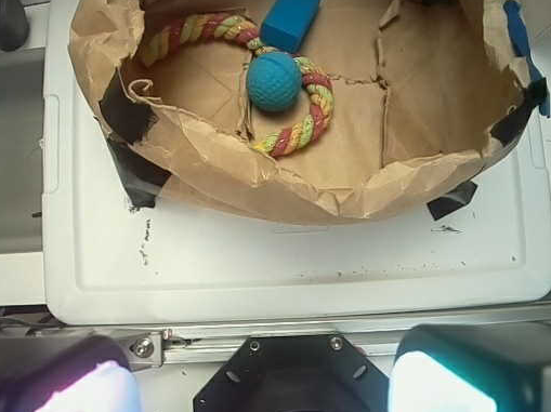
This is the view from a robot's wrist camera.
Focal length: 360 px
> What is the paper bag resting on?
A white plastic surface.
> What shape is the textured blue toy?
Round, like a ball.
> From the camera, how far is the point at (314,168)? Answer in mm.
280mm
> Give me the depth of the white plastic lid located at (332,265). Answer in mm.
274mm
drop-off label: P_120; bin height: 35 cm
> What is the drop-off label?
The drop-off label is P_120.
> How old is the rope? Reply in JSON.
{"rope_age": null, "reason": "can't tell from the photo"}
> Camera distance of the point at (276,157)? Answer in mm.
277mm
